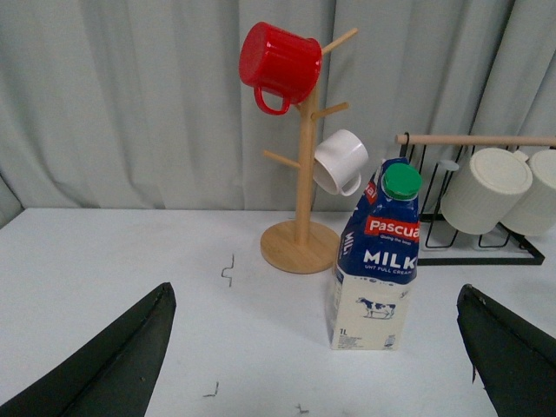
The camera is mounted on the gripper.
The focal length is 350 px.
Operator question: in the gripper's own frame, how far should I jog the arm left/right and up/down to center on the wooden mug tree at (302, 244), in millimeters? Right: 29 millimeters; down: 236 millimeters
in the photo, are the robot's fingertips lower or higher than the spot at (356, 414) Higher
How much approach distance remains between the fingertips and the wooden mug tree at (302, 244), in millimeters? 357 millimeters
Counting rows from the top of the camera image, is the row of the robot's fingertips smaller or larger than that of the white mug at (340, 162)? Larger
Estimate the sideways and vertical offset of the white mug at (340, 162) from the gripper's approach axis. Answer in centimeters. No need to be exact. Right: 8 centimeters; down: 10 centimeters
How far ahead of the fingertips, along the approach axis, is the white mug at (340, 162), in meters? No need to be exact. 0.36 meters
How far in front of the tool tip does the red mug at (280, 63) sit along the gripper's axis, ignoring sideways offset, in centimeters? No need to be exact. 31 centimeters
